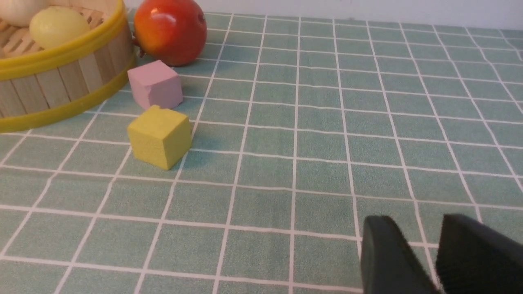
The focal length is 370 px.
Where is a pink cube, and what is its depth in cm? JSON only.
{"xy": [155, 84], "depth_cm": 34.3}
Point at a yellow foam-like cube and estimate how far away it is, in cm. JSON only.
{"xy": [159, 137], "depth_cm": 28.8}
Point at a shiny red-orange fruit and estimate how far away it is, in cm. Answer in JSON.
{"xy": [170, 31], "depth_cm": 38.2}
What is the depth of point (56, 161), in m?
0.312
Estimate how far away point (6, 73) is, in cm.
30.2
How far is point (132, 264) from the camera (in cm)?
24.7
